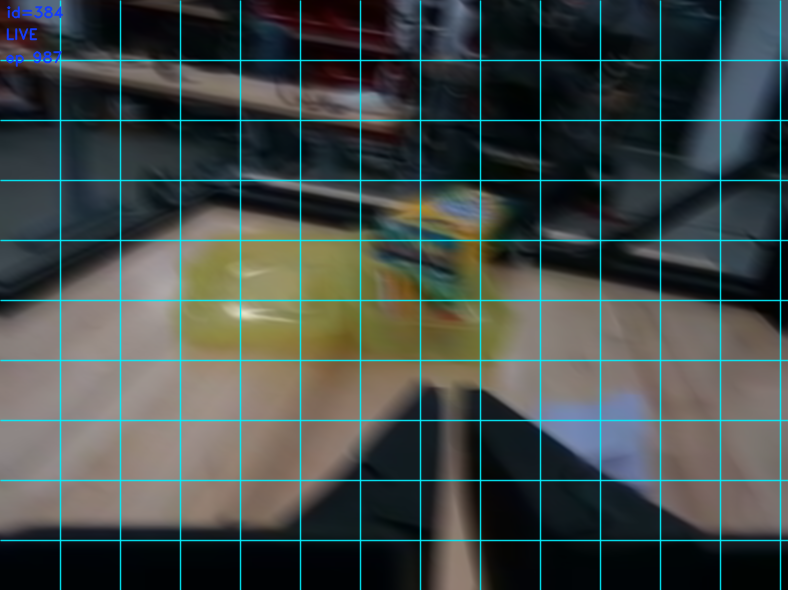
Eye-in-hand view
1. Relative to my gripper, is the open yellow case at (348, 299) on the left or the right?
left
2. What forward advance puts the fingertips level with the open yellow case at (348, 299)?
405 millimeters
